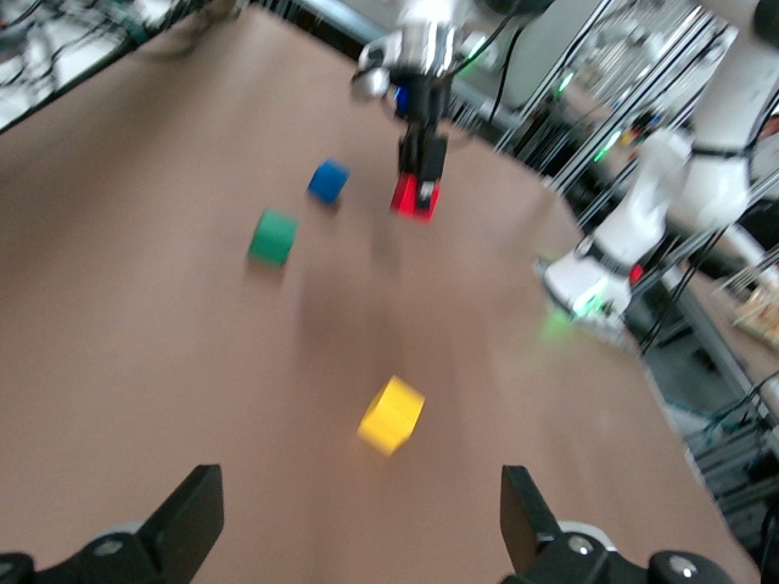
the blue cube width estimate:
5.4 centimetres
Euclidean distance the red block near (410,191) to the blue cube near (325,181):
22.1 centimetres
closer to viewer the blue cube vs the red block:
the red block
